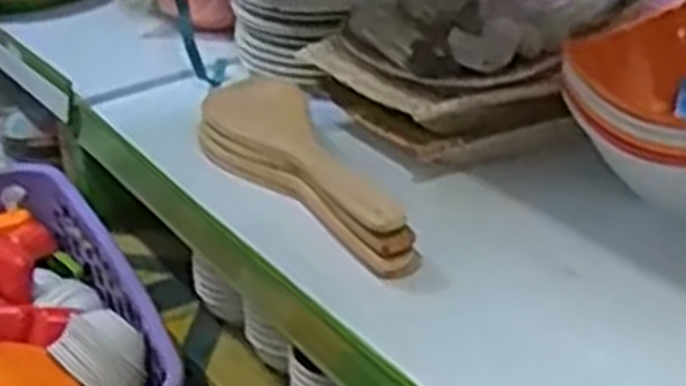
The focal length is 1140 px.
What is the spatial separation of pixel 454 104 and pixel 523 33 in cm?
7.5

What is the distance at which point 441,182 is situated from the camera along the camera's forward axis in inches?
36.71

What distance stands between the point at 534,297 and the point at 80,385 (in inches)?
15.15

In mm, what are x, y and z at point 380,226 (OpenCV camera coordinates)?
(26, 23, 799)

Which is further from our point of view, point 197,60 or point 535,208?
point 197,60

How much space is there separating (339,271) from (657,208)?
9.70 inches

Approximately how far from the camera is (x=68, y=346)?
998 millimetres

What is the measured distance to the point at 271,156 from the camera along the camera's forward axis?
0.969 m

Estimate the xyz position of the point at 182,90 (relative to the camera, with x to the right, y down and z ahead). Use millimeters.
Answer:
(-159, -102, 1130)

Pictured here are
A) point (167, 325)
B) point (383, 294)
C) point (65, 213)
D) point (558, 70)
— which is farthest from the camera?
point (65, 213)

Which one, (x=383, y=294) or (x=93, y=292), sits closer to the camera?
(x=383, y=294)

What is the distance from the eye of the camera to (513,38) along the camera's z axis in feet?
2.972

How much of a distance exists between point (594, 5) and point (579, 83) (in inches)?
4.56

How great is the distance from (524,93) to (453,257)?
15.0 cm

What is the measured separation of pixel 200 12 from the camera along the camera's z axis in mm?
1211

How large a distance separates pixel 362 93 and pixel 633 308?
0.959 ft

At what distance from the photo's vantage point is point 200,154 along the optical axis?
104.6 centimetres

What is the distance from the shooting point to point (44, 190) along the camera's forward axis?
3.864 ft

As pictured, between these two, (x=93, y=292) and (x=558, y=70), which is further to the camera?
(x=93, y=292)

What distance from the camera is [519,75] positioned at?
2.993 ft

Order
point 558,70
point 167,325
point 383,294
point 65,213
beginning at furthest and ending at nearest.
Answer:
1. point 65,213
2. point 167,325
3. point 558,70
4. point 383,294

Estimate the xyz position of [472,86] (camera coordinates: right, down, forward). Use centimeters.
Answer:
(10.3, -8.4, 92.4)

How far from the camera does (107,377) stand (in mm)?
1007
